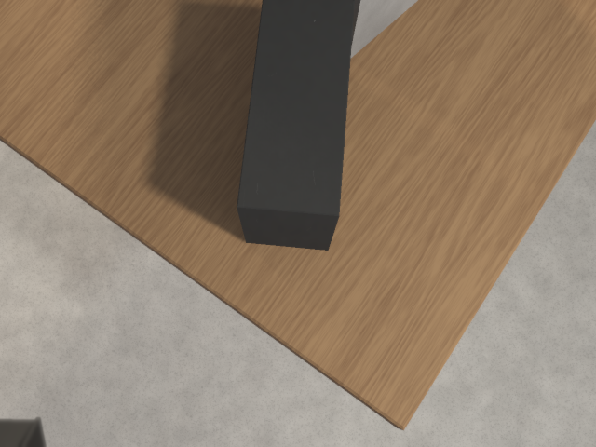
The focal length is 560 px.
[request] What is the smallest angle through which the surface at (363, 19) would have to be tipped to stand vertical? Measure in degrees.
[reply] 0°
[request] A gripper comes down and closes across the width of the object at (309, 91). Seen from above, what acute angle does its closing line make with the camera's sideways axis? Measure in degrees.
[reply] 0°
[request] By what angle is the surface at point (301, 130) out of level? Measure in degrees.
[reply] 0°
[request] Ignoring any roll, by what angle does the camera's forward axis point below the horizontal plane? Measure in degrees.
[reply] 74°
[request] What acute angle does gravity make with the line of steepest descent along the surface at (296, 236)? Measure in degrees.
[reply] 0°
